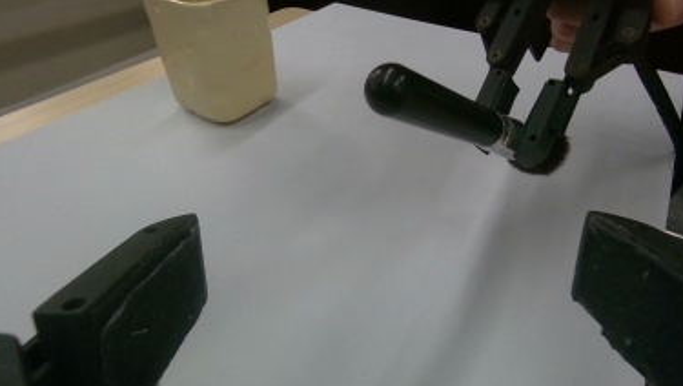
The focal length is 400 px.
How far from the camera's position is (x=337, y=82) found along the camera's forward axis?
44.1 cm

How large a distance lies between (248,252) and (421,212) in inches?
4.91

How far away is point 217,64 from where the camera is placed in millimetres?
332

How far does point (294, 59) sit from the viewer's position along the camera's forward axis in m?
0.489

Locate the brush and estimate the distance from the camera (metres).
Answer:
[438,108], 0.132 metres

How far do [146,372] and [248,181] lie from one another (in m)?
0.252

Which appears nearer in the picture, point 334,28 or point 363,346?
point 363,346

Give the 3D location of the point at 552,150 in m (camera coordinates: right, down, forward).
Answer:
(0.103, -0.021, 0.190)

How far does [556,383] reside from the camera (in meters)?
0.193

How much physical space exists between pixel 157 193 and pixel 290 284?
13.9cm

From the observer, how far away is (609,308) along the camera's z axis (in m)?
0.080

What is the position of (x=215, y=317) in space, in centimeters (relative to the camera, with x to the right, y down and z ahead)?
(-7.1, 7.1, 22.4)

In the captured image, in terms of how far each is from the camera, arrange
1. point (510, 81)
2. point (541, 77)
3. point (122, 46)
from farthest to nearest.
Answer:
1. point (122, 46)
2. point (541, 77)
3. point (510, 81)

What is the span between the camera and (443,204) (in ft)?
0.958

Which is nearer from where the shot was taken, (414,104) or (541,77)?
(414,104)

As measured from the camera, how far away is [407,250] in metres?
0.259

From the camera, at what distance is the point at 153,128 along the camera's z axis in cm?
37.3

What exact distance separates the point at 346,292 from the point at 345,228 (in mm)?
52
